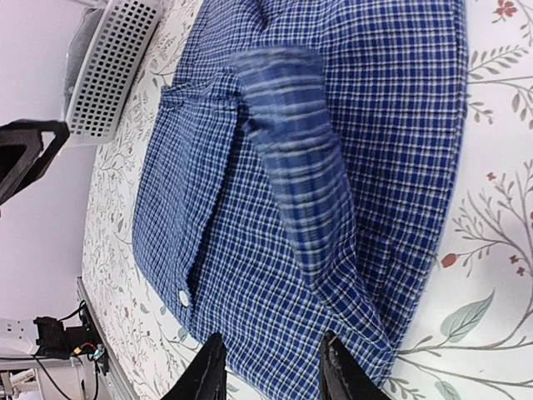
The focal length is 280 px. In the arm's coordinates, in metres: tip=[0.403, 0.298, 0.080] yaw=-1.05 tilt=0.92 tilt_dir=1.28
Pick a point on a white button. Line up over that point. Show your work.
White button: at (184, 297)
Spot straight below the gripper: (331, 319)
Error right in the image ≈ -0.128 m
Error up in the image ≈ -0.003 m
Image right, in the arm's axes = (cos(yaw), sin(yaw)) = (cos(-1.05), sin(-1.05)) = (0.498, -0.867)
Image up, in the arm's axes = (-sin(yaw), cos(yaw)) = (0.867, 0.498)
Move = error right × image right + error up × image up = -0.128 × (0.498, -0.867) + (-0.003) × (0.867, 0.498) = (-0.066, 0.109) m
New position = tip + move = (0.403, 0.298) + (-0.066, 0.109) = (0.337, 0.407) m
Length of the move = √((-0.066)² + 0.109²) = 0.127 m
Lined up to begin with (within 0.02 m)? 0.127 ≥ 0.02, so no
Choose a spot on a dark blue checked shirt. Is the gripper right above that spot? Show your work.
Dark blue checked shirt: at (339, 83)
Spot straight below the gripper: (331, 319)
Error right in the image ≈ 0.008 m
Error up in the image ≈ 0.125 m
Image right, in the arm's axes = (cos(yaw), sin(yaw)) = (cos(-1.05), sin(-1.05)) = (0.498, -0.867)
Image up, in the arm's axes = (-sin(yaw), cos(yaw)) = (0.867, 0.498)
Move = error right × image right + error up × image up = 0.008 × (0.498, -0.867) + 0.125 × (0.867, 0.498) = (0.112, 0.055) m
New position = tip + move = (0.403, 0.298) + (0.112, 0.055) = (0.515, 0.353) m
Length of the move = √(0.112² + 0.055²) = 0.125 m
Lined up (within 0.02 m)? 0.125 ≥ 0.02, so no
